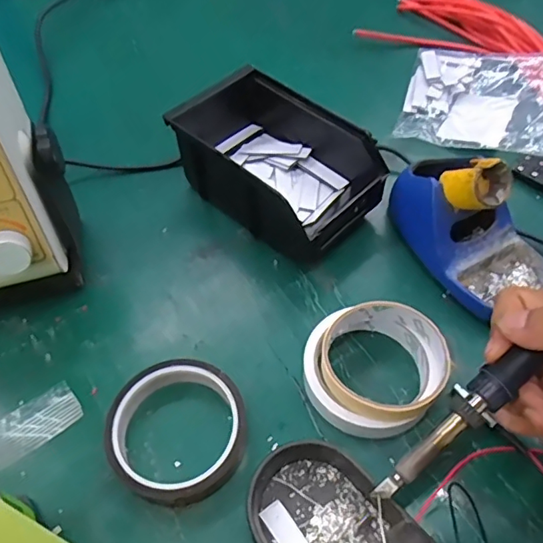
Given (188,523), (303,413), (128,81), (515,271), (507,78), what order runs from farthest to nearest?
(128,81)
(507,78)
(515,271)
(303,413)
(188,523)

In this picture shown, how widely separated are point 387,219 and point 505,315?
20.0 cm

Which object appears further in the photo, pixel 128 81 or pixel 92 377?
pixel 128 81

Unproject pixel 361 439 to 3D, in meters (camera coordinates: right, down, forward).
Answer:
(0.061, 0.114, 0.354)

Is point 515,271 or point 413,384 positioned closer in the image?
point 413,384

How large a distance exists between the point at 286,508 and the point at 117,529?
4.17 inches

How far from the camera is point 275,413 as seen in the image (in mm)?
368

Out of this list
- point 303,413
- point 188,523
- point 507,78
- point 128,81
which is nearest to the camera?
point 188,523

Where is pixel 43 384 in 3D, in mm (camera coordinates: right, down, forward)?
(-168, 83, 384)

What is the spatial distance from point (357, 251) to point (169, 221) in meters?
0.17

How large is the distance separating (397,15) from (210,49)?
242 millimetres

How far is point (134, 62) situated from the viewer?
2.055ft

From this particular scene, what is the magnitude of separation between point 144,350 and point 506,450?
0.26 m

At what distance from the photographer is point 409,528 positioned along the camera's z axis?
28.8 centimetres

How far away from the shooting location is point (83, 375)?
1.271ft

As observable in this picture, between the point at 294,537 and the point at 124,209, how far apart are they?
12.18 inches

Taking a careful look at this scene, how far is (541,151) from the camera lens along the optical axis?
18.91 inches

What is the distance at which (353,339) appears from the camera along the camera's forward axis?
0.40 metres

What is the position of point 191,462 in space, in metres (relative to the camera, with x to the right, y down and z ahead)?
(-0.053, 0.127, 0.347)

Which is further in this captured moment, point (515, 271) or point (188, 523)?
point (515, 271)

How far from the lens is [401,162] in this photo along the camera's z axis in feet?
1.65

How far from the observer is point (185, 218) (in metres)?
0.48

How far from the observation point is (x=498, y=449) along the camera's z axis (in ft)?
1.12
